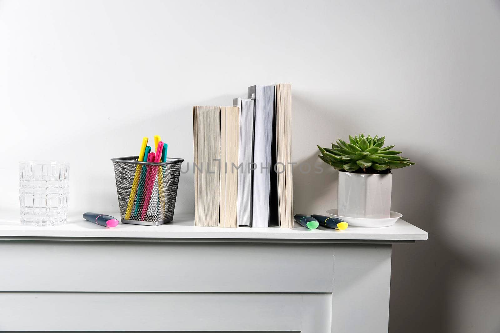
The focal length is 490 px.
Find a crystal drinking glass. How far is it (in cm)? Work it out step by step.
Pixel: (43, 192)
Opposite edges: (43, 160), (44, 225)
Span in pixels = √((44 - 43)² + (225 - 160)²) = 65 px
True span ≈ 9.5 cm
Distance = focal length × true span / span in pixels = 490 × 9.5 / 65 = 71.6 cm
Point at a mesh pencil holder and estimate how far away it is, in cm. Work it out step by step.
Pixel: (146, 189)
Opposite edges: (138, 156), (151, 225)
Span in pixels = √((151 - 138)² + (225 - 156)²) = 70 px
True span ≈ 10.5 cm
Distance = focal length × true span / span in pixels = 490 × 10.5 / 70 = 73.5 cm
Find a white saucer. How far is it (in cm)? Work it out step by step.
Pixel: (367, 220)
Opposite edges: (326, 212), (400, 217)
Span in pixels = √((400 - 326)² + (217 - 212)²) = 74 px
True span ≈ 11.2 cm
Distance = focal length × true span / span in pixels = 490 × 11.2 / 74 = 74.2 cm
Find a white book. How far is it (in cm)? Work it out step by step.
Pixel: (262, 152)
Opposite edges: (261, 227), (263, 85)
Span in pixels = √((263 - 261)² + (227 - 85)²) = 142 px
True span ≈ 21.3 cm
Distance = focal length × true span / span in pixels = 490 × 21.3 / 142 = 73.5 cm
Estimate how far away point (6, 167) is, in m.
0.825
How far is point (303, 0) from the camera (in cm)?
83.7
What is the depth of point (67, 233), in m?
0.691
